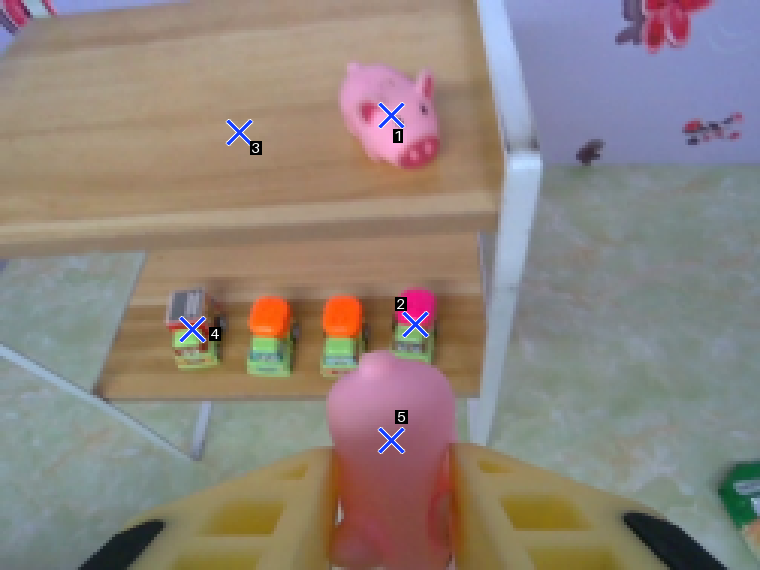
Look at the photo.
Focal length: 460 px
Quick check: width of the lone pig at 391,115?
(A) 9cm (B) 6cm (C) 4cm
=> (C) 4cm
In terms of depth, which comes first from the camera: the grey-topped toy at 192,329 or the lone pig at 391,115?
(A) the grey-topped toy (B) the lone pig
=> (B) the lone pig
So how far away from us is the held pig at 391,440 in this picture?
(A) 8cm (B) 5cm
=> (A) 8cm
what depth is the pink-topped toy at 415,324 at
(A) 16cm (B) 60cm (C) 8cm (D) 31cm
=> (D) 31cm
